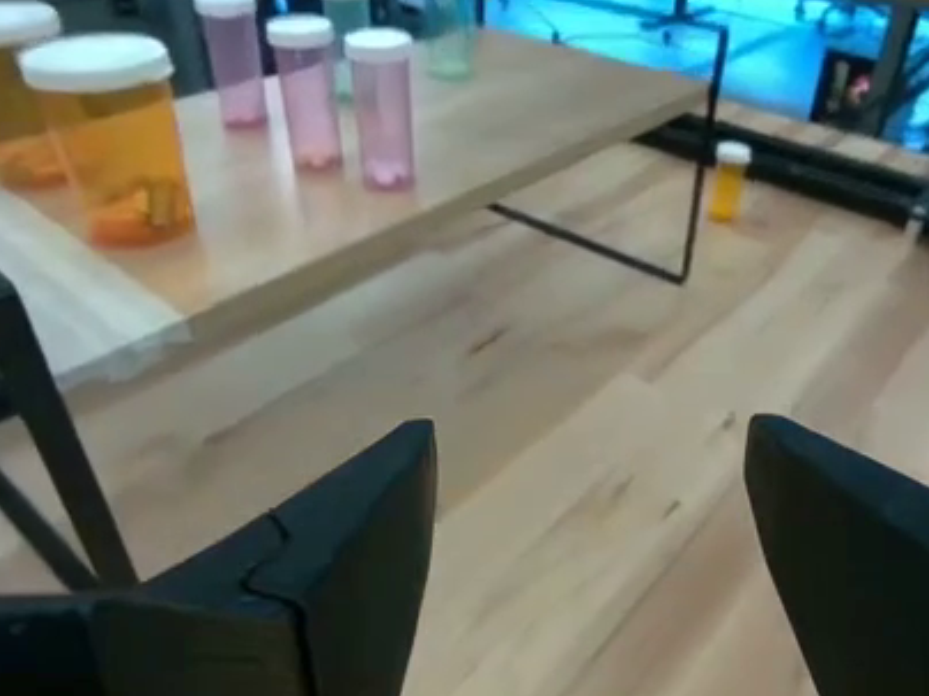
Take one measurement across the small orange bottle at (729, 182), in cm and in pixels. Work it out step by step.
True span ≈ 6.8 cm
Edges: (725, 222), (735, 140)
Apparent span = √((735 − 725)² + (222 − 140)²) = 83 px
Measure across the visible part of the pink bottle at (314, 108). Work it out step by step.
True span ≈ 6.6 cm
Edges: (295, 13), (327, 169)
Apparent span = √((327 − 295)² + (169 − 13)²) = 159 px
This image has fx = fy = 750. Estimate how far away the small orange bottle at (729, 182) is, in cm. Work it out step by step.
Distance = focal length × true span ÷ apparent span = 750 × 6.8 ÷ 83 = 61.4 cm
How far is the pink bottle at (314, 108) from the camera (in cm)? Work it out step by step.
Distance = focal length × true span ÷ apparent span = 750 × 6.6 ÷ 159 = 31.1 cm
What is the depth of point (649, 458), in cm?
40.0
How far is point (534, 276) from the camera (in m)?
0.546
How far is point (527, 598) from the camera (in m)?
0.326
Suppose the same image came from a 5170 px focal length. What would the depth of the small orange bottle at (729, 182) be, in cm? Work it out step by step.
Distance = focal length × true span ÷ apparent span = 5170 × 6.8 ÷ 83 = 423.6 cm
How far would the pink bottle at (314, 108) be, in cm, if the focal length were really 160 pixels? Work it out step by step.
Distance = focal length × true span ÷ apparent span = 160 × 6.6 ÷ 159 = 6.6 cm
